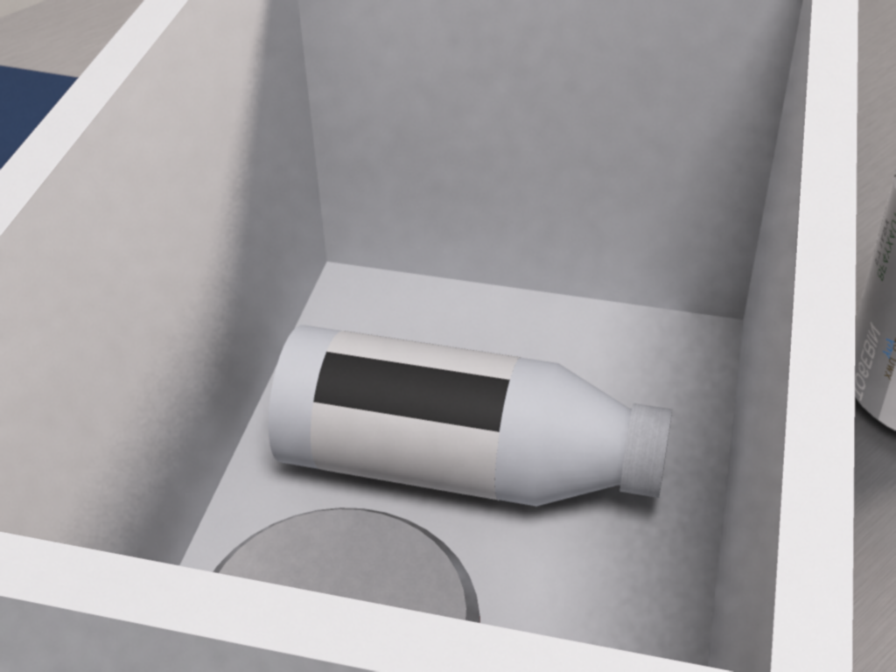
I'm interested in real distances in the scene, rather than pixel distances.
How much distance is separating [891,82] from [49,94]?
0.414 m

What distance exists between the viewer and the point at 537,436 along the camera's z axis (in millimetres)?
407

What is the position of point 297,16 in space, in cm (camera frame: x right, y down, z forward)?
(-5.5, -11.6, 46.0)

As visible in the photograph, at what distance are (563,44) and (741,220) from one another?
3.82 inches

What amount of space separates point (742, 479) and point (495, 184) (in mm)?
182

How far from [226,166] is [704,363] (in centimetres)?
20.0

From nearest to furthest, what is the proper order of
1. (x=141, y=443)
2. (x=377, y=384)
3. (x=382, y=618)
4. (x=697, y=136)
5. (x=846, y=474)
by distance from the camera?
1. (x=382, y=618)
2. (x=846, y=474)
3. (x=141, y=443)
4. (x=377, y=384)
5. (x=697, y=136)

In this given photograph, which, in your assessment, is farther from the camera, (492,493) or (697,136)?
(697,136)

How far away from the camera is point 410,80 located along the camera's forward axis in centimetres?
46.9

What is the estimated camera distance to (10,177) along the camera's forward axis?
30.3cm

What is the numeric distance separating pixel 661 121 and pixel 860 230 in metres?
0.146

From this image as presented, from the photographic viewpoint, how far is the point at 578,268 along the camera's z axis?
0.510 m

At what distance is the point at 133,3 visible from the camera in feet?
2.357

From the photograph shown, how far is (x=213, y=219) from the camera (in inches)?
16.10

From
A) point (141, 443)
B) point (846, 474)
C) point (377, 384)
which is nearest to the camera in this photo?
point (846, 474)

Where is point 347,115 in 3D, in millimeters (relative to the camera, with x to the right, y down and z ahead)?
(-38, -85, 486)

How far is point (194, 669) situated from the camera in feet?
0.707

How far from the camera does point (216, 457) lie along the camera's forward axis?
17.47 inches

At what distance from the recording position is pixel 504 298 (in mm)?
521

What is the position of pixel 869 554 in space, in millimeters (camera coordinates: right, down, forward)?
(142, 73, 426)

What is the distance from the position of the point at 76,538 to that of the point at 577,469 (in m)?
0.159

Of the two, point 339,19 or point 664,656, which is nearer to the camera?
point 664,656
